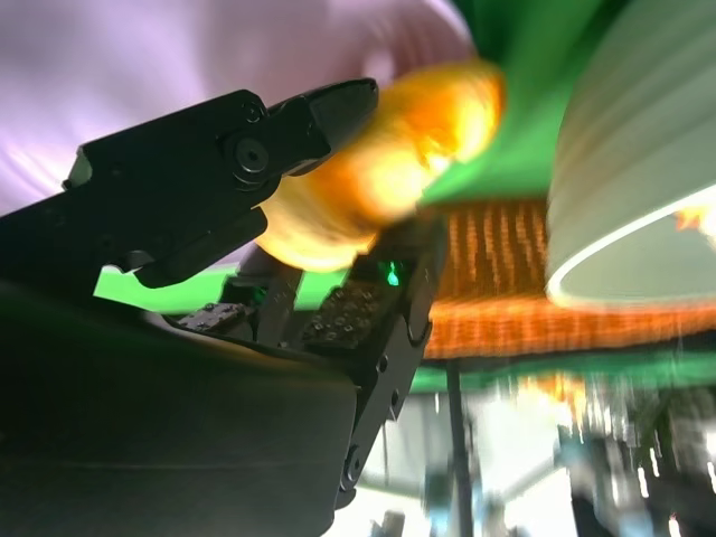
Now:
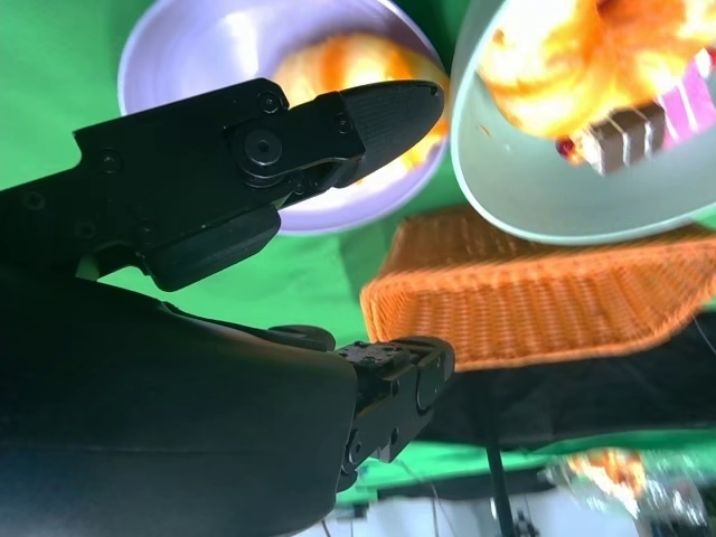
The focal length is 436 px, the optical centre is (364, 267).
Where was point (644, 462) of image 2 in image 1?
[586, 384]
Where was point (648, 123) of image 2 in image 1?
out of view
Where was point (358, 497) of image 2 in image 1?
hidden
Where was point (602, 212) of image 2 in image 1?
[679, 254]
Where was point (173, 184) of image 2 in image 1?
on the gripper
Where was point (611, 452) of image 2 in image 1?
[559, 375]
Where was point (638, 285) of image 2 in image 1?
hidden
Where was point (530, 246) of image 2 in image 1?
hidden
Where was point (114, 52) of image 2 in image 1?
out of view
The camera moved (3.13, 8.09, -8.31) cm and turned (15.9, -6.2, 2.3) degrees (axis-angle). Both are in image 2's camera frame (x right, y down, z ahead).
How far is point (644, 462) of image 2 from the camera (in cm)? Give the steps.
In image 1: (586, 384)
Lens distortion: small
Corrected for the turn = (586, 384) rotated by (-15.9, 6.2, -2.3) degrees = (692, 530)
Disparity in y = 530 - 462 = 68 px
Pixels from centre = 530 - 267 = 263 px
Depth = (focal length * move down - pixels from centre * move ahead) / disparity = (436 * 8.09 - 263 * (-8.31)) / 68 = (3527.24 - (-2185.53)) / 68 = 5712.77 / 68 = 84.0 cm
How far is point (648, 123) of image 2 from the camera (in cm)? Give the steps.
In image 1: out of view, so can't triangulate
Depth ≈ 22.1 cm
